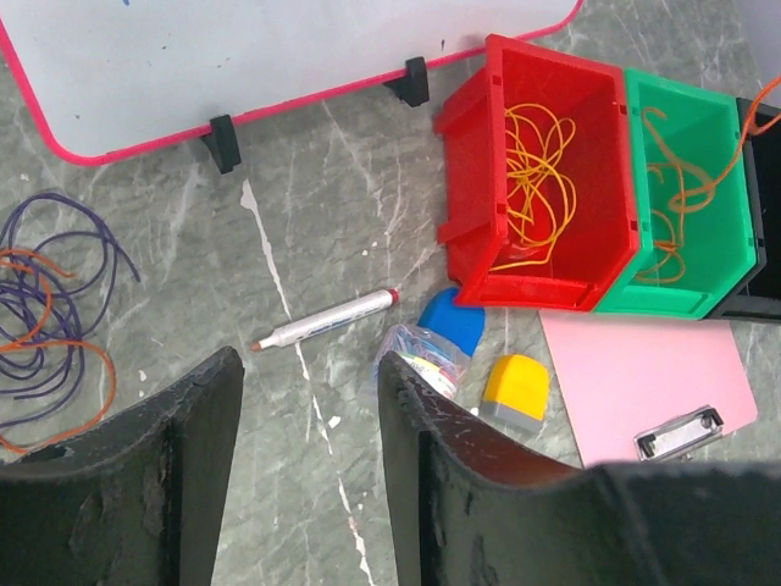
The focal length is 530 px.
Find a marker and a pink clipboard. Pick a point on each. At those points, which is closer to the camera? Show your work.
Marker: pixel (327, 320), depth: about 35.9 cm
Pink clipboard: pixel (644, 380), depth: about 45.6 cm
Depths: 35.9 < 45.6
Closer to the camera: marker
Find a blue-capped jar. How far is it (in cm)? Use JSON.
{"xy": [437, 343], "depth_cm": 33.2}
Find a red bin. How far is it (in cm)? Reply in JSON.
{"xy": [466, 160], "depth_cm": 38.5}
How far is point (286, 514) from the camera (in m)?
0.341
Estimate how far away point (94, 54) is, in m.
0.272
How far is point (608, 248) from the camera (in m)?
0.384
